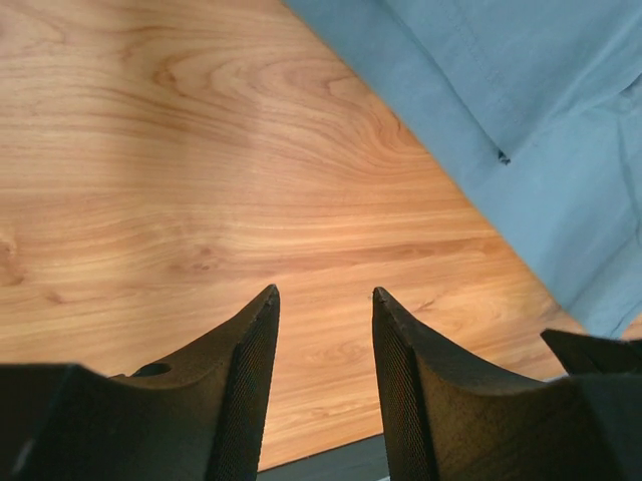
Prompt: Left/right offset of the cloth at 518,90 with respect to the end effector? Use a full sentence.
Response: The arm's lateral step to align the jaws with the cloth at 518,90 is 110 mm right.

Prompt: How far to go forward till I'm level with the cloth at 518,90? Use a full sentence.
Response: In the pointing direction, the distance still to close between the jaws and the cloth at 518,90 is 132 mm.

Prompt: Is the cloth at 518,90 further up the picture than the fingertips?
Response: Yes.

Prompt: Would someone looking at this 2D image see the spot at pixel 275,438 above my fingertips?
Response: No.

